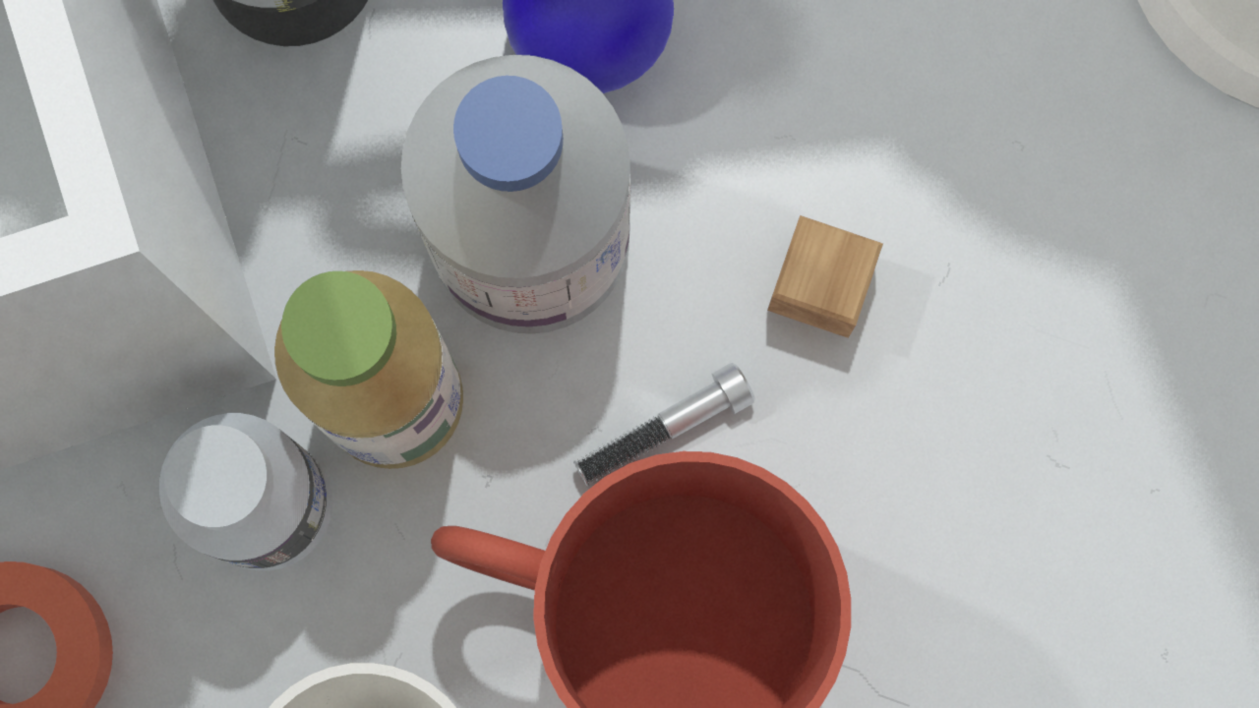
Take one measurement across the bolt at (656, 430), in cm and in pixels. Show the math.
Real size ≈ 6.2 cm
Opposite edges: (580, 473), (746, 380)
Apparent size = √((746 - 580)² + (473 - 380)²) = 190 px
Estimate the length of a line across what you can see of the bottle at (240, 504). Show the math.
Real size ≈ 4.3 cm
Opposite edges: (214, 556), (278, 429)
Apparent size = √((278 - 214)² + (556 - 429)²) = 142 px
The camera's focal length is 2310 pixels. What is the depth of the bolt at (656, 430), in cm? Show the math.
Depth = focal length · real size / apparent size = 2310 · 6.2 / 190 = 75.4 cm
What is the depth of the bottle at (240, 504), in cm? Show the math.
Depth = focal length · real size / apparent size = 2310 · 4.3 / 142 = 70.0 cm
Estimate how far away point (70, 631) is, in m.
0.74
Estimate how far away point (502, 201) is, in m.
0.66
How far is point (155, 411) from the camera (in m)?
0.76
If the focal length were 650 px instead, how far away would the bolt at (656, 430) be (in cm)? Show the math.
Depth = focal length · real size / apparent size = 650 · 6.2 / 190 = 21.2 cm
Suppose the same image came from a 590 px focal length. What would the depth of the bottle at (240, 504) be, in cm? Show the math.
Depth = focal length · real size / apparent size = 590 · 4.3 / 142 = 17.9 cm
